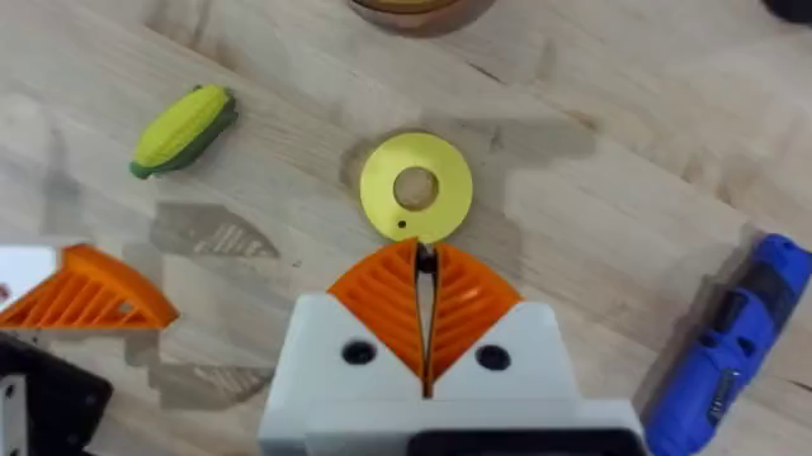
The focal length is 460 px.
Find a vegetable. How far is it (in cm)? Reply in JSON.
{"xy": [184, 127], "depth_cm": 33.7}
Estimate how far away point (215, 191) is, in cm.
37.5
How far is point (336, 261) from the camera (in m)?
0.39
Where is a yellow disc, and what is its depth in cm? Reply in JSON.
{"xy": [415, 189], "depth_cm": 37.4}
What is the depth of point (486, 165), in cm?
37.5
